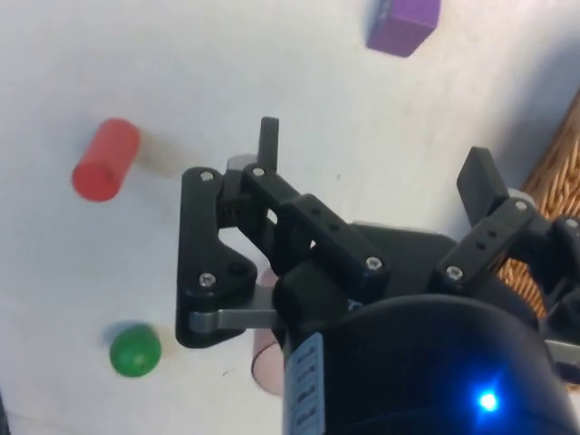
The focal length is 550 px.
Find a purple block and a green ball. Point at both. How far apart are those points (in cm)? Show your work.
Purple block: at (405, 22), depth ≈ 31.4 cm
Green ball: at (136, 349), depth ≈ 48.1 cm
Gap across the image ≈ 29.8 cm
Depth gap = 48.1 - 31.4 = 16.7 cm
Straight-line distance = √(gap across the image² + depth gap²) = √(29.8² + 16.7²) = 34.2 cm
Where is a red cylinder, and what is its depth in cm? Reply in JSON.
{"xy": [101, 169], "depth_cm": 33.3}
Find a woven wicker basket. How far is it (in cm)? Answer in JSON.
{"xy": [553, 185], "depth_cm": 34.3}
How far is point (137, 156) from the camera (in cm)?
39.8
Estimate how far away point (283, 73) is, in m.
0.363
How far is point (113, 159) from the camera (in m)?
0.341
